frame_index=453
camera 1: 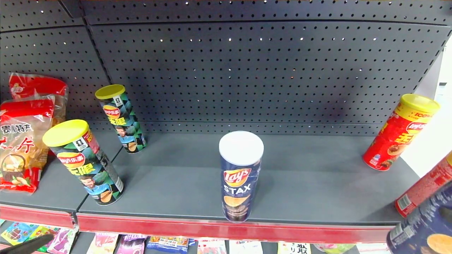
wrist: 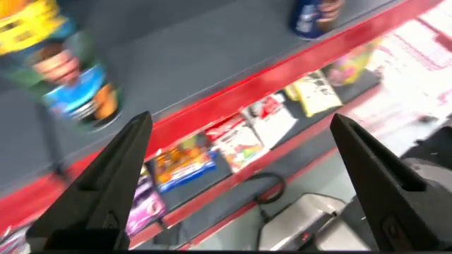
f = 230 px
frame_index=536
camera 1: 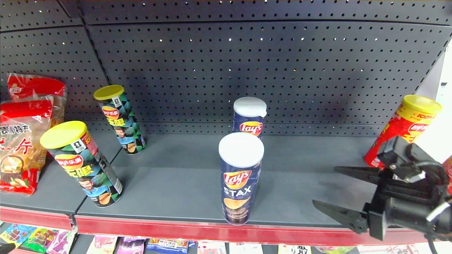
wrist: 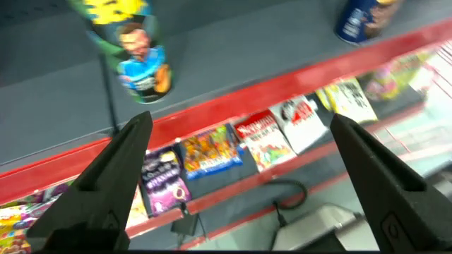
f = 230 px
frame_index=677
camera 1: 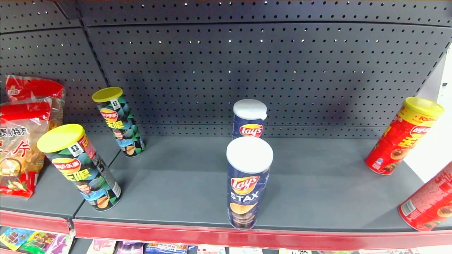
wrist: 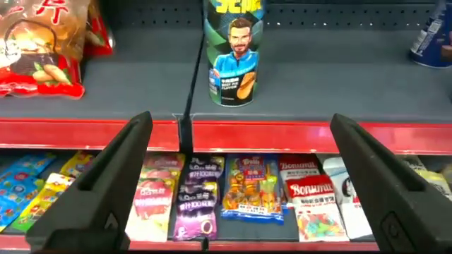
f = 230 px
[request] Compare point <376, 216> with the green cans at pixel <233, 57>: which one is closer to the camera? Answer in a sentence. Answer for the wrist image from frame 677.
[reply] Point <376, 216> is nearer the lens.
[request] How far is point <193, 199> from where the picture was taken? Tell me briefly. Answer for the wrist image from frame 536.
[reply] About 63.4 centimeters.
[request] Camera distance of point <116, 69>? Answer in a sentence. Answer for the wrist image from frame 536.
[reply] The camera is 24.8 centimeters from point <116, 69>.
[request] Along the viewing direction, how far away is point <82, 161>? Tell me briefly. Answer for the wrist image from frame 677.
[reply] 72.2 centimeters or so.
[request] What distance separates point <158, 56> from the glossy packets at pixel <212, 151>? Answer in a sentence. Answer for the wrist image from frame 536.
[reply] It comes to 43.8 centimeters.
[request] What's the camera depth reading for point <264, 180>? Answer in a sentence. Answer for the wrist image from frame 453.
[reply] The camera is 105.0 centimeters from point <264, 180>.
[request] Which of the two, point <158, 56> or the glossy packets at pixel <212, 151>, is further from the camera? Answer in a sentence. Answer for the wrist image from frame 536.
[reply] The glossy packets at pixel <212, 151> are farther.
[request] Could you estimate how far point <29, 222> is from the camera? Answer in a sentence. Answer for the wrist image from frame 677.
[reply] The depth is 60.6 centimeters.
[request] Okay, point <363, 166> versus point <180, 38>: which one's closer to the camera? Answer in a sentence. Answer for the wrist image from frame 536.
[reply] The nearer one is point <363, 166>.
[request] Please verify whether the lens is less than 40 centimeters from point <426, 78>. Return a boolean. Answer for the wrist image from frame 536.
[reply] False
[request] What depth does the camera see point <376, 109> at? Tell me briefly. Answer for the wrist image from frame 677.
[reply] About 29.6 centimeters from the camera.
